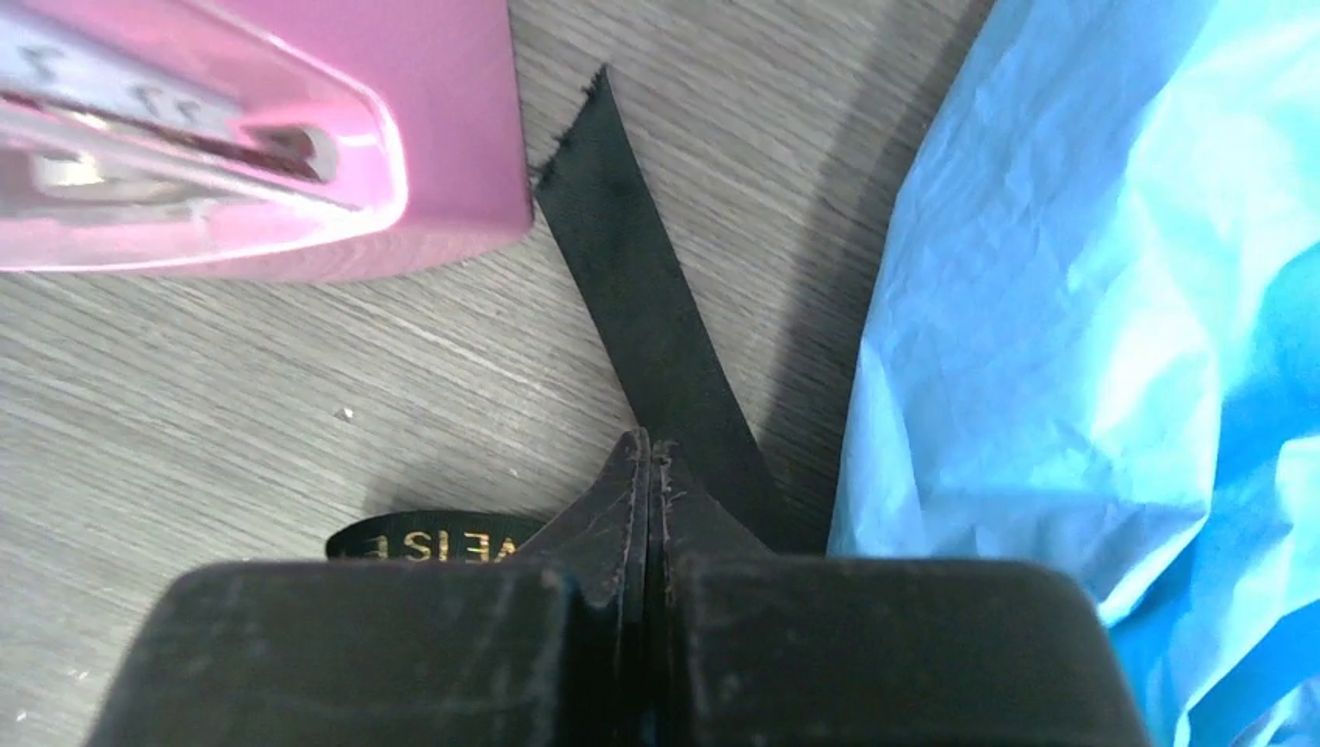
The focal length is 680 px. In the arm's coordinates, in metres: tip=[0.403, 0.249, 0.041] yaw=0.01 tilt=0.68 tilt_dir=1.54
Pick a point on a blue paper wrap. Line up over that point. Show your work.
Blue paper wrap: at (1090, 312)
Going straight down, the gripper lands at: (649, 421)
Gap right in the image: about 0.067 m
Gap up in the image: about 0.035 m
Image right, in the arm's axes = (cos(yaw), sin(yaw)) = (cos(0.01), sin(0.01)) = (1.000, 0.010)
Image up, in the arm's axes = (-sin(yaw), cos(yaw)) = (-0.010, 1.000)
Move = gap right * image right + gap up * image up = 0.067 * (1.000, 0.010) + 0.035 * (-0.010, 1.000) = (0.067, 0.036) m
New position = tip + move = (0.403, 0.249) + (0.067, 0.036) = (0.470, 0.285) m
Length of the move = sqrt(0.067^2 + 0.036^2) = 0.076 m
Lined up before moving (within 0.02 m)? 0.076 >= 0.02, so no
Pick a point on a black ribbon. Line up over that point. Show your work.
Black ribbon: at (646, 265)
Going straight down, the gripper lands at: (649, 421)
Gap right in the image: about -0.001 m
Gap up in the image: about 0.040 m
Image right, in the arm's axes = (cos(yaw), sin(yaw)) = (cos(0.01), sin(0.01)) = (1.000, 0.010)
Image up, in the arm's axes = (-sin(yaw), cos(yaw)) = (-0.010, 1.000)
Move = gap right * image right + gap up * image up = -0.001 * (1.000, 0.010) + 0.040 * (-0.010, 1.000) = (-0.001, 0.040) m
New position = tip + move = (0.403, 0.249) + (-0.001, 0.040) = (0.402, 0.289) m
Length of the move = sqrt((-0.001)^2 + 0.040^2) = 0.040 m
Lined up before moving (within 0.02 m)? 0.040 >= 0.02, so no
